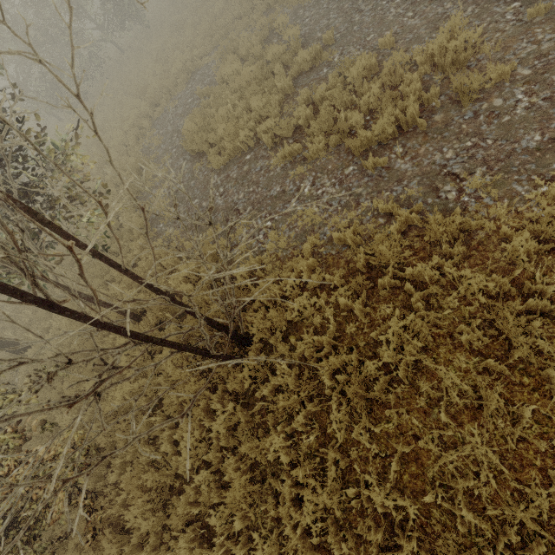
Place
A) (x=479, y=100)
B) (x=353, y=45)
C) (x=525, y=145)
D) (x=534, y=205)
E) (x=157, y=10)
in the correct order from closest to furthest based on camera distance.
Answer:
1. (x=534, y=205)
2. (x=525, y=145)
3. (x=479, y=100)
4. (x=353, y=45)
5. (x=157, y=10)

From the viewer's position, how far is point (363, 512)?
363 centimetres

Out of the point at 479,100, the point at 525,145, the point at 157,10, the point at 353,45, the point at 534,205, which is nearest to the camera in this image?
the point at 534,205

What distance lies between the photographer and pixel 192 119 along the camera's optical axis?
10.4m

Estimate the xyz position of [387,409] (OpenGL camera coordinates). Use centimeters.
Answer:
(150, -181, -379)

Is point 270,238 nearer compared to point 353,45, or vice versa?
point 270,238

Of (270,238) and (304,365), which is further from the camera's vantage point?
(270,238)

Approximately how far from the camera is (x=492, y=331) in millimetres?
3625

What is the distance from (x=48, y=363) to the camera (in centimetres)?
836

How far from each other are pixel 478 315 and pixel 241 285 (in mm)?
4052

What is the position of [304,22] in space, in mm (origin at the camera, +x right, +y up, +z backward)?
(1039, 9714, -10555)

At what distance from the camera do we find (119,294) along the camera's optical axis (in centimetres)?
791

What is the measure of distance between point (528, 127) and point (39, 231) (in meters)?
10.3

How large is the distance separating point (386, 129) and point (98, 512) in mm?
9307

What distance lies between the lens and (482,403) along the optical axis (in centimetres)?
352

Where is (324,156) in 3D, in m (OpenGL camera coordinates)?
(1.16, 2.97, -6.80)

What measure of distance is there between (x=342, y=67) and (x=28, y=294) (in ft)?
30.8

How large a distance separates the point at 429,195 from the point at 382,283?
195cm

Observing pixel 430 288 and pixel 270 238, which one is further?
pixel 270 238

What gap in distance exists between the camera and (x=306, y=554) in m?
3.55

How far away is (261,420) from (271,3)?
16911 millimetres

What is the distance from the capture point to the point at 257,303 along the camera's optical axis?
5.46 meters

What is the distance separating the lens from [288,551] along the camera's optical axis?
363 cm
